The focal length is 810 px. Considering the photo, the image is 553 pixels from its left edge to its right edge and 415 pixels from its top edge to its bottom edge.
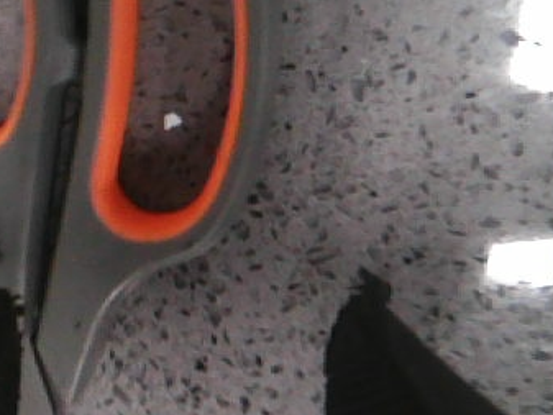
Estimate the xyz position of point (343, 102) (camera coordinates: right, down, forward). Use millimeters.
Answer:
(12, -19, 144)

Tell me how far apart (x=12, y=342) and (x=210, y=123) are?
59 millimetres

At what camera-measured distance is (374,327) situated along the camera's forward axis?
0.106 m

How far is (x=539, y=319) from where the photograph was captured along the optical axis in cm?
15.1

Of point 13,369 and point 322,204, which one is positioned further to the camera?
point 322,204

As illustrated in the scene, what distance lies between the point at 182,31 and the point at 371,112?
37 millimetres

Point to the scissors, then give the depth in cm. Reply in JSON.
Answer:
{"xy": [69, 74], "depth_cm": 14.0}

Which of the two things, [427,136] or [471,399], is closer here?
[471,399]

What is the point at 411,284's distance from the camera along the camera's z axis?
0.152 meters

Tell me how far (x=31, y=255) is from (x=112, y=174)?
0.072 feet

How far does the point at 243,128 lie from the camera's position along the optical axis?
139 mm

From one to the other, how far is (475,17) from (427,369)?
6.5 cm

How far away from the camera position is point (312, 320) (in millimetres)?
157

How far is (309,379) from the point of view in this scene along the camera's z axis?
0.161 meters

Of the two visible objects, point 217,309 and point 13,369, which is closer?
point 13,369

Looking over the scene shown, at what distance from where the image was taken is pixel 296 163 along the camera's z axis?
0.487 feet

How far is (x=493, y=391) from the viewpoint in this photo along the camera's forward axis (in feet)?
0.514

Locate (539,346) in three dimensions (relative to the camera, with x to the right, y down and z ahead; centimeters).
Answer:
(4.5, 2.4, 15.3)
